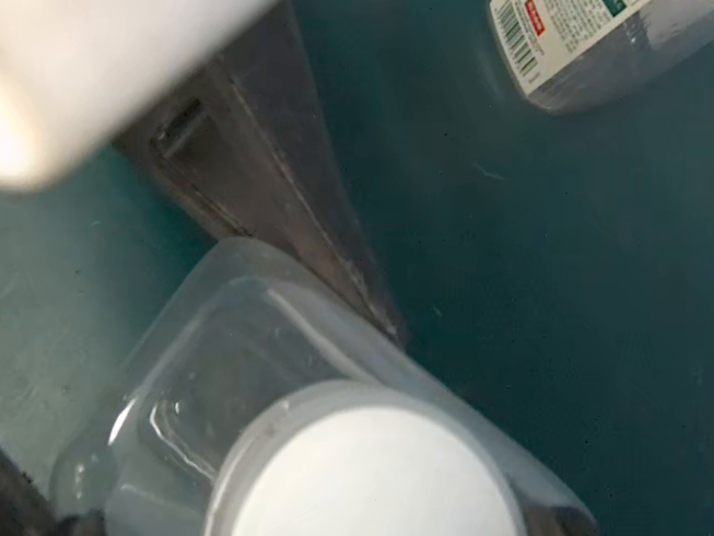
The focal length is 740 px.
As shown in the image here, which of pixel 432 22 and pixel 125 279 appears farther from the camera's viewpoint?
pixel 432 22

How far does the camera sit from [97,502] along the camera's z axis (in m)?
0.113

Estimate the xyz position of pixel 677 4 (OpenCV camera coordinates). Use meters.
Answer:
(0.087, -0.067, 0.198)

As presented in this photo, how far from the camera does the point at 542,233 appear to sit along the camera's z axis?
0.285 metres

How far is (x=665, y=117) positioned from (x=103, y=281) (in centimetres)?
22.6

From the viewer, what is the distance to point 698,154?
30.2cm

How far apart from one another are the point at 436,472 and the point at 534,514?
0.044 ft

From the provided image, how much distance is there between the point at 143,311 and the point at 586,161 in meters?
0.176

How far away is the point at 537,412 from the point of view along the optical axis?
0.277m

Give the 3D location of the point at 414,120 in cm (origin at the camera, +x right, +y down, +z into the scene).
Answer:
(2.2, -5.4, 28.0)

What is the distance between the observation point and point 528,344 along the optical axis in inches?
10.99

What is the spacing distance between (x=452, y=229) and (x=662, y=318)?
0.085 meters

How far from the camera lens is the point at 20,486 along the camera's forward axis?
0.318ft

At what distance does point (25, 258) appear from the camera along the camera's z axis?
0.251 metres

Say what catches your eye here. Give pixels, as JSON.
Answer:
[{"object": "wide flat-sided clear plastic bottle", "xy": [162, 356]}]

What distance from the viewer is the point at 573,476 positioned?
0.908ft
